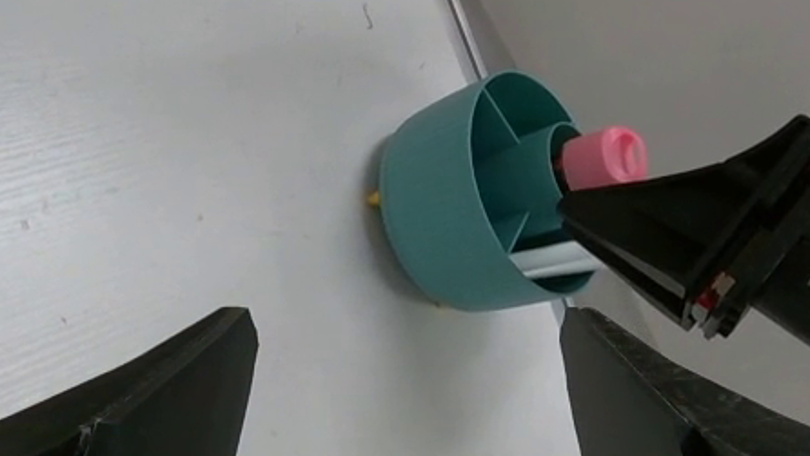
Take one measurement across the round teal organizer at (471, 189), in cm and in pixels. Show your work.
True span ≈ 13.6 cm
Edges: (472, 86), (490, 309)
Apparent span = √((490 − 472)² + (309 − 86)²) = 224 px
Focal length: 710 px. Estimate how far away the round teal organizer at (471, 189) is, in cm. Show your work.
Distance = focal length × true span / apparent span = 710 × 13.6 / 224 = 43.1 cm
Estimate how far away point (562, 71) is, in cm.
63.0
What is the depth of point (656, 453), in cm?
8.7
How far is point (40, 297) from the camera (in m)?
0.302
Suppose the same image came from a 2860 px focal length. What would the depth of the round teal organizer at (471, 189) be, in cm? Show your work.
Distance = focal length × true span / apparent span = 2860 × 13.6 / 224 = 173.6 cm
